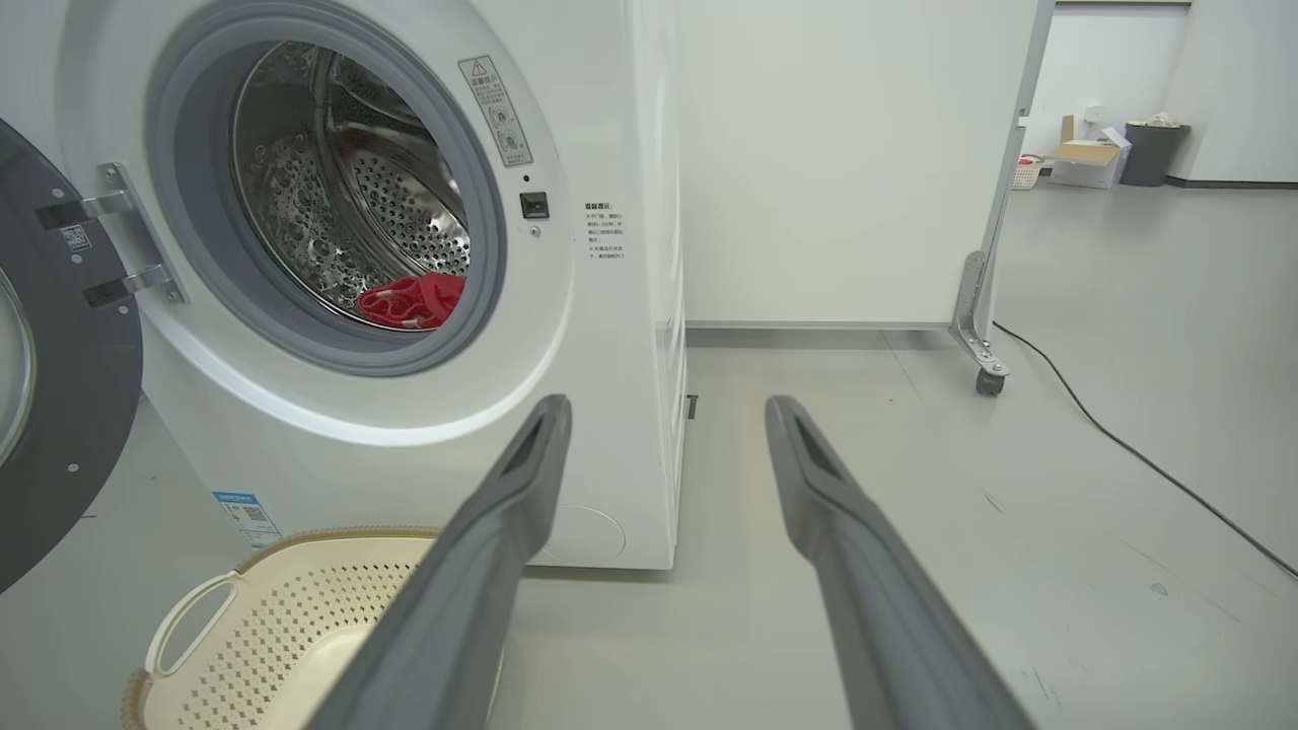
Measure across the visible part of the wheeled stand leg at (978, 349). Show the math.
Actual span ≈ 25.0 cm
Endpoints: (963, 271), (987, 394)
Span in the image = sqrt((987 - 963)^2 + (394 - 271)^2) = 125 px
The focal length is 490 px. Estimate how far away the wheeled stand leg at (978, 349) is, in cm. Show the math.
Distance = focal length * actual span / span in the image = 490 * 25.0 / 125 = 98.0 cm
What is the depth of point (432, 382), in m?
0.501
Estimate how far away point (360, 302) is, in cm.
57.5
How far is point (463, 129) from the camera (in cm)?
37.9
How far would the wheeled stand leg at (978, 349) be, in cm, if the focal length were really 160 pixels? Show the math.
Distance = focal length * actual span / span in the image = 160 * 25.0 / 125 = 32.0 cm
